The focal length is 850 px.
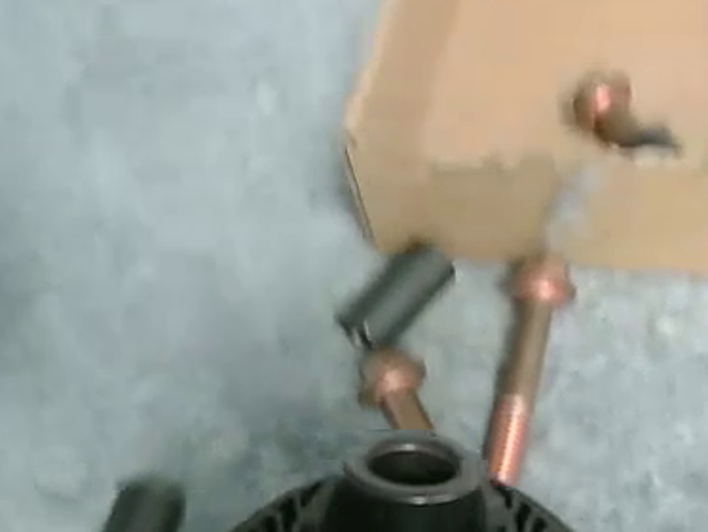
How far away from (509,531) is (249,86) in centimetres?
25.9

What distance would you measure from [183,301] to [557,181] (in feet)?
0.41

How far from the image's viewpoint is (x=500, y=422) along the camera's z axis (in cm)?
22.2

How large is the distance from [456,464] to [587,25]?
0.24 meters

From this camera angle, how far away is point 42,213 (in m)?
0.32

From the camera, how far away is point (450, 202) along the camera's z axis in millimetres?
241

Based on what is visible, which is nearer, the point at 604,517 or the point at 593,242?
the point at 604,517

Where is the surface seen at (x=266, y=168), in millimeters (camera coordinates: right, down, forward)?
(-30, -34, 311)

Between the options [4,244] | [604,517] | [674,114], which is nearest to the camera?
[604,517]

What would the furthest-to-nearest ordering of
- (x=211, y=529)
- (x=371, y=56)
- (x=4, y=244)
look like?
(x=4, y=244)
(x=371, y=56)
(x=211, y=529)

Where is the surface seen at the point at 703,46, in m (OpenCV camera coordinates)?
(0.123, -0.077, 0.299)

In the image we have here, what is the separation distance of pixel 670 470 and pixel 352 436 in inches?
3.42

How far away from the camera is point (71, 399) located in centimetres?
26.7

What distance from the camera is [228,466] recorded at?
9.49 inches

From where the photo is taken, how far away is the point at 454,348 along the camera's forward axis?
248 millimetres

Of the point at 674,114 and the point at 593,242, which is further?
the point at 674,114

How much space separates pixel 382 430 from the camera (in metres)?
0.24

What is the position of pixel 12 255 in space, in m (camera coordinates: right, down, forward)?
(-0.115, -0.003, 0.310)

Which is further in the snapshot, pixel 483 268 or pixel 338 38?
pixel 338 38

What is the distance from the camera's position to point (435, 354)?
0.25 metres

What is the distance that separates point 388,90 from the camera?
0.26 meters

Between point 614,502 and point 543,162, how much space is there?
3.51 inches

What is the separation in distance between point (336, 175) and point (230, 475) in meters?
0.11
